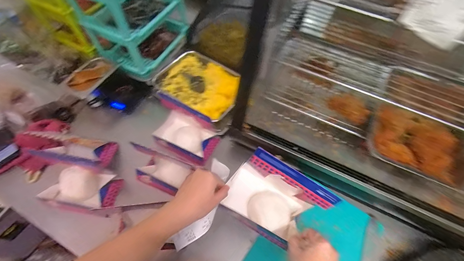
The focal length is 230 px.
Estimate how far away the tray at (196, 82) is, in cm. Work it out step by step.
Endpoints: (161, 70), (233, 107)
Real size ≈ 29.5 cm
Size in the image = sqrt((233 - 161)^2 + (107 - 70)^2) = 81 px
Depth = focal length * real size / size in the image = 230 * 29.5 / 81 = 83.8 cm
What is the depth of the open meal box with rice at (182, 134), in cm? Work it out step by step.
Endpoints: (163, 123), (212, 153)
Real size ≈ 17.5 cm
Size in the image = sqrt((212 - 163)^2 + (153 - 123)^2) = 57 px
Depth = focal length * real size / size in the image = 230 * 17.5 / 57 = 70.6 cm
